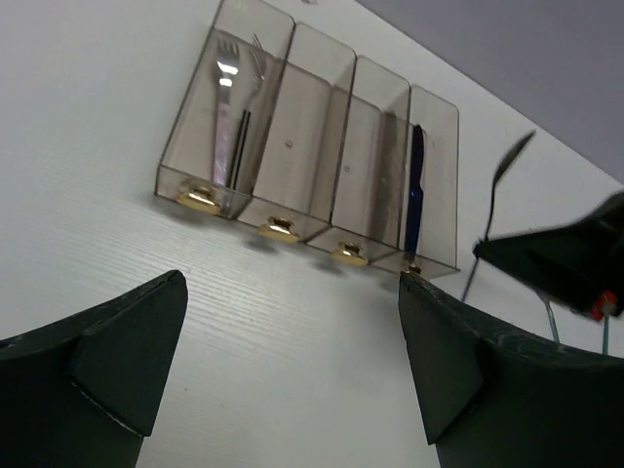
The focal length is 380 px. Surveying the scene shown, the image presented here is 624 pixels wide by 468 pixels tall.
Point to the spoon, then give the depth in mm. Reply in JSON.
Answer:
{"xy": [507, 162], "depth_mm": 602}

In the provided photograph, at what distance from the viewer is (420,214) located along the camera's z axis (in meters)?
0.491

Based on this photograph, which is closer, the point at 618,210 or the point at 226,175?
the point at 618,210

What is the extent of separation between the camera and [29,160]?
0.325 meters

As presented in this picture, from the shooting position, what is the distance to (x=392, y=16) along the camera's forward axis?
56.4 centimetres

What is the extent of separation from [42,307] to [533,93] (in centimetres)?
72.3

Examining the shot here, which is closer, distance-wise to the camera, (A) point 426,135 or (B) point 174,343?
(B) point 174,343

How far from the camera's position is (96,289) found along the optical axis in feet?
1.050

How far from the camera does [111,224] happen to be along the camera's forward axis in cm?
33.9

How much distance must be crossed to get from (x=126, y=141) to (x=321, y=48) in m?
0.242

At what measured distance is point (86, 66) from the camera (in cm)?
36.7

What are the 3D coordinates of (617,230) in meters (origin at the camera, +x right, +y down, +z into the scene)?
(0.223, -0.005, 0.270)

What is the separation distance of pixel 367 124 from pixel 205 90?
0.208 metres

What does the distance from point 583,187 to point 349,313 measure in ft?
1.798

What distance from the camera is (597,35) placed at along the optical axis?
51.4 cm

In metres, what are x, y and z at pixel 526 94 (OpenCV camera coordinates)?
(0.363, -0.235, 0.621)

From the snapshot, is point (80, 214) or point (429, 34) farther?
point (429, 34)

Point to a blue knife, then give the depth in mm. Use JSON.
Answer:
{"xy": [416, 190], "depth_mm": 500}

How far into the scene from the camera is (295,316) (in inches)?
15.22
